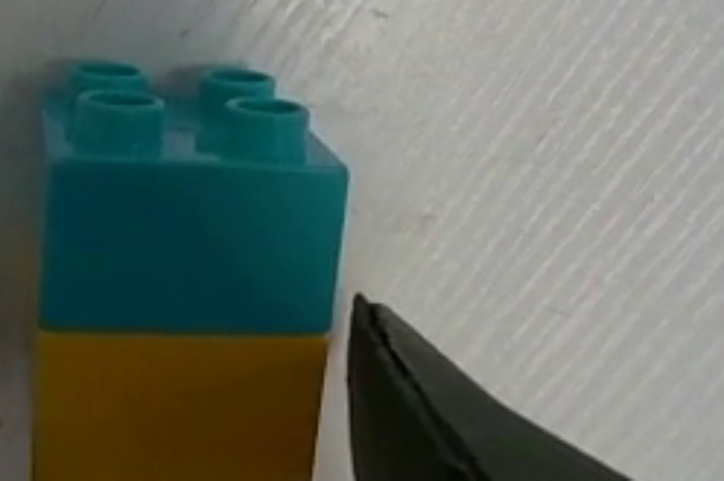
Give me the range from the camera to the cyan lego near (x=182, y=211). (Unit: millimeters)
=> About 117 millimeters.
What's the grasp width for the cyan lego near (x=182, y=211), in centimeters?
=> Maybe 3.1 centimeters.
